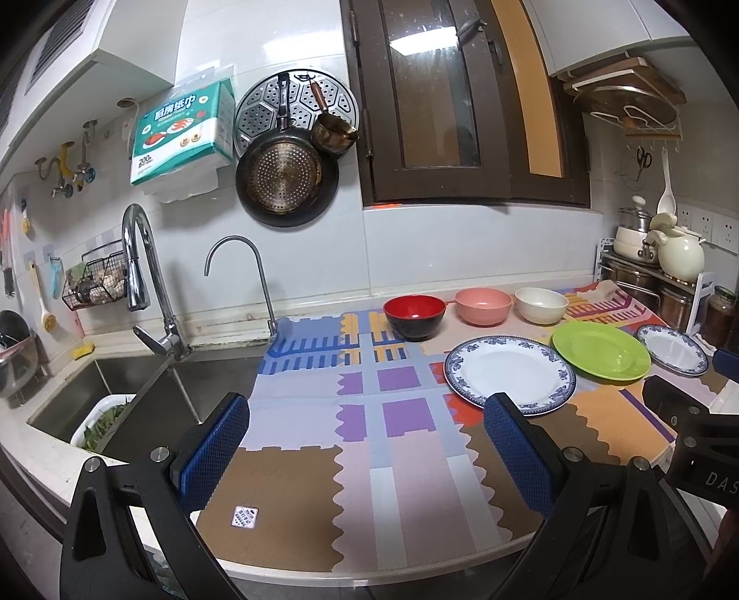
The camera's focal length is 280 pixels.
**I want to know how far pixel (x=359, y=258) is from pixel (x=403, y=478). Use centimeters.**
I'd say 48.5 cm.

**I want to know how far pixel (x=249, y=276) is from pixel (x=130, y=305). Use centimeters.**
I'd say 32.2 cm.

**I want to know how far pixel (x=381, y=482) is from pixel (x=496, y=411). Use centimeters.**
I'd say 21.8 cm.

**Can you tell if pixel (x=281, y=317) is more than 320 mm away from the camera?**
Yes.

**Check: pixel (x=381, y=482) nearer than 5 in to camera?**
No.

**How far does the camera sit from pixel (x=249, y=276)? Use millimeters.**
I'd say 633 mm.

